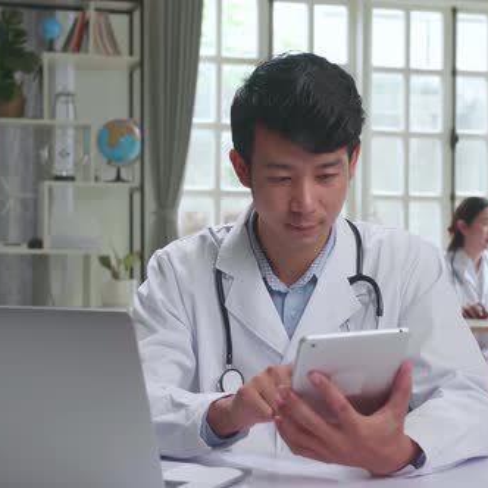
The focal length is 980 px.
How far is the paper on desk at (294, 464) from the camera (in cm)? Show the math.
Edges: (197, 460), (370, 475)
Physical size: about 24.1 cm
Size in the image = sqrt((370 - 197)^2 + (475 - 460)^2) = 174 px
Depth = focal length * physical size / size in the image = 980 * 24.1 / 174 = 135.7 cm
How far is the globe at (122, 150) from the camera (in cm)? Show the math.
Edges: (119, 118), (119, 181)
Physical size: about 30.9 cm
Size in the image = 181 - 118 = 63 px
Depth = focal length * physical size / size in the image = 980 * 30.9 / 63 = 480.7 cm
